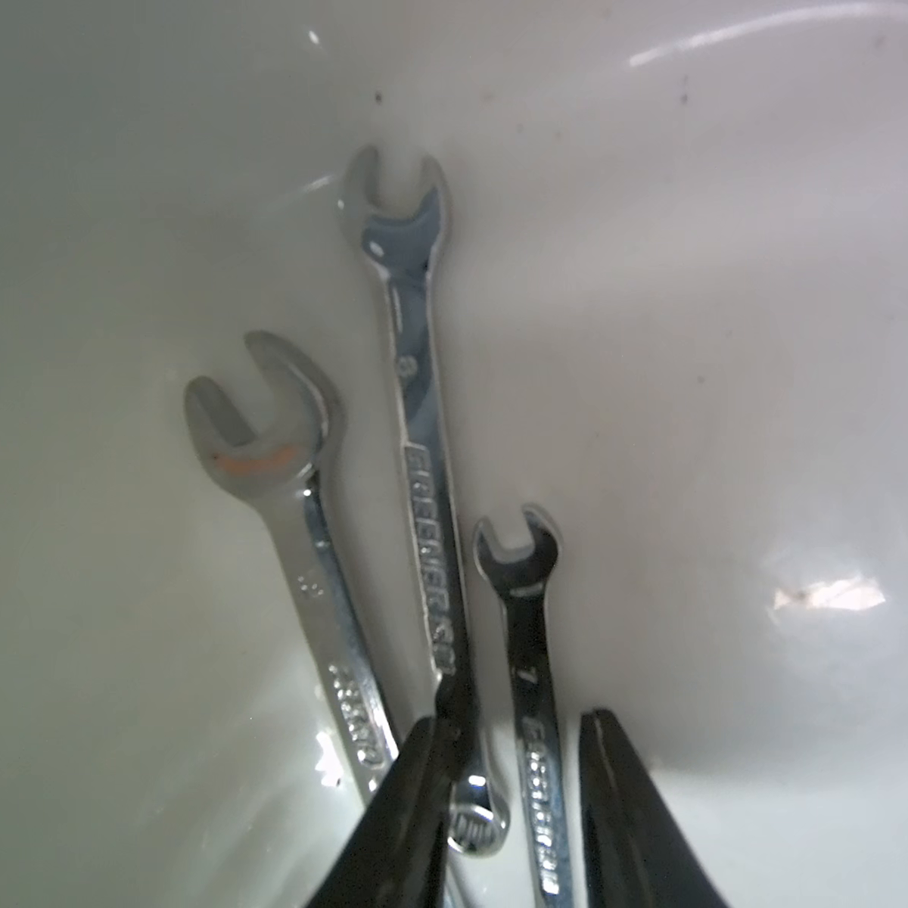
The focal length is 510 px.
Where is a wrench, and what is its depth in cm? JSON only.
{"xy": [399, 244], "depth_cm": 7.2}
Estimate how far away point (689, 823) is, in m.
0.090
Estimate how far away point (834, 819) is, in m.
0.085
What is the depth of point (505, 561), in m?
0.084
